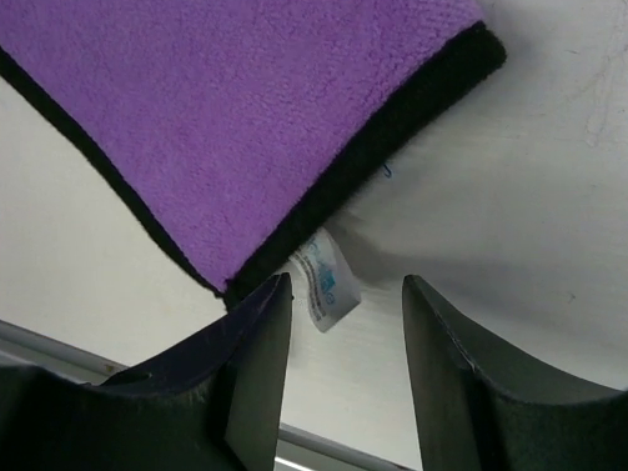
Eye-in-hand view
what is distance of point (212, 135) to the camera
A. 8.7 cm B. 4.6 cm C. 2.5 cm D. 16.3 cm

D

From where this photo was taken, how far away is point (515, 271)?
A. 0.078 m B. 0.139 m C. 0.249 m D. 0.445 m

B

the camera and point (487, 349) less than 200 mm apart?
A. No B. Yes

B

